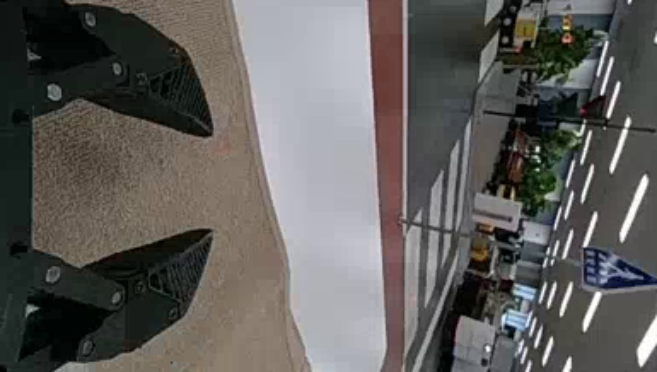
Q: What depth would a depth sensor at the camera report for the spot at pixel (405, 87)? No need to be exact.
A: 3.1 metres.
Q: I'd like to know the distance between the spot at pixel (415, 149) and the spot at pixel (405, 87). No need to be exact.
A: 0.8 metres.
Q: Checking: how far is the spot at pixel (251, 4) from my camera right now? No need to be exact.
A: 0.3 metres.
